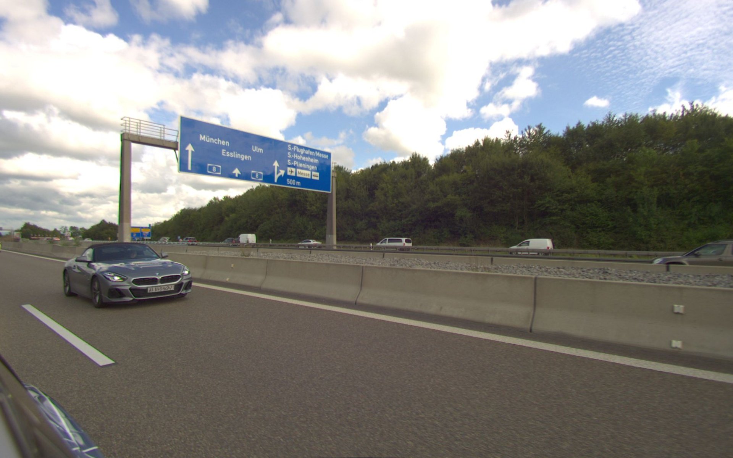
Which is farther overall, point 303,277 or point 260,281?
point 260,281

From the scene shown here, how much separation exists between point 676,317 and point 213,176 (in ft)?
95.2

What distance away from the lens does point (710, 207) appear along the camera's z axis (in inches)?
1500

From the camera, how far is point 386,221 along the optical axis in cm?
6407

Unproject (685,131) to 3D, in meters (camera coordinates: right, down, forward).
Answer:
(38.48, -11.06, 45.14)

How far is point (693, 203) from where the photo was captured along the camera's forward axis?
3858 centimetres

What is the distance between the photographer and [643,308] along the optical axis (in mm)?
4853

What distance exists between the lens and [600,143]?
163ft

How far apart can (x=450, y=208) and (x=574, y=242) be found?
54.1 feet

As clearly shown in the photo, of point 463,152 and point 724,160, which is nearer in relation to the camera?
point 724,160

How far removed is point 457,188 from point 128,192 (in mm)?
45755

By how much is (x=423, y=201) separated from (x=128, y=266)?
53334mm

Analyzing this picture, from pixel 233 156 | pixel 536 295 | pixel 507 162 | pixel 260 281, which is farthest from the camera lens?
pixel 507 162

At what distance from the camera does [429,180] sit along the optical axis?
213 feet

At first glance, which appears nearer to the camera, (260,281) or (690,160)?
(260,281)

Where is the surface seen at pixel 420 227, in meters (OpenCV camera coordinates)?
(9.17, -0.03, 58.32)

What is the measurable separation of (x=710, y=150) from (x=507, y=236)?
21.1 m

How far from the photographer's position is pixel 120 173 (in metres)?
25.1

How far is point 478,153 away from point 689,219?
31514mm

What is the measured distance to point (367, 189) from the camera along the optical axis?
225 ft

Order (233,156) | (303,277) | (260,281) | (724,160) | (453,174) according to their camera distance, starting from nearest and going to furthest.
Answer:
(303,277) < (260,281) < (233,156) < (724,160) < (453,174)

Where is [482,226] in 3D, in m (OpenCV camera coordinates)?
(16.37, -0.09, 51.32)

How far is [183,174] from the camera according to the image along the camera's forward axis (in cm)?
2728
